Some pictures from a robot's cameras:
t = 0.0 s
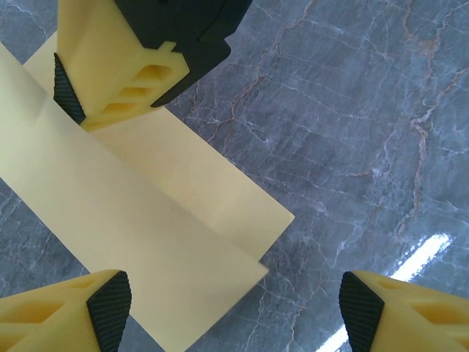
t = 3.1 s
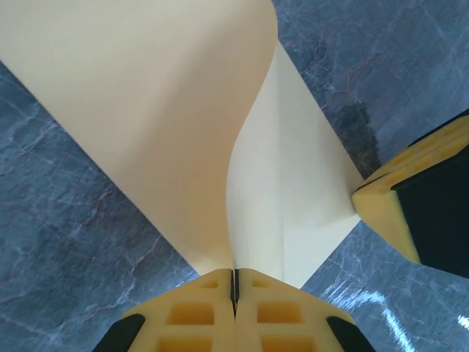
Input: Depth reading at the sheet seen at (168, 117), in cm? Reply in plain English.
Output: Estimated at 11.5 cm.
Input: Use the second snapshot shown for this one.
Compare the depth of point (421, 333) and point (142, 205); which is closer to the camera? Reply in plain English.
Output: It's point (142, 205).
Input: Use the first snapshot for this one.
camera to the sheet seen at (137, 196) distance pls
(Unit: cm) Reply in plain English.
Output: Looks like 15.9 cm.
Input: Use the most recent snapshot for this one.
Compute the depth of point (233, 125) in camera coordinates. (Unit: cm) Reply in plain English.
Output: Point (233, 125) sits about 12.5 cm away.
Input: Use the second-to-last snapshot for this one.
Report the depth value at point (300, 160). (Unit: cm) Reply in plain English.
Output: The camera is 15.6 cm from point (300, 160).
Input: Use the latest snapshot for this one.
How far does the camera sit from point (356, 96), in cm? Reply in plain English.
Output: Point (356, 96) sits about 15.0 cm away.
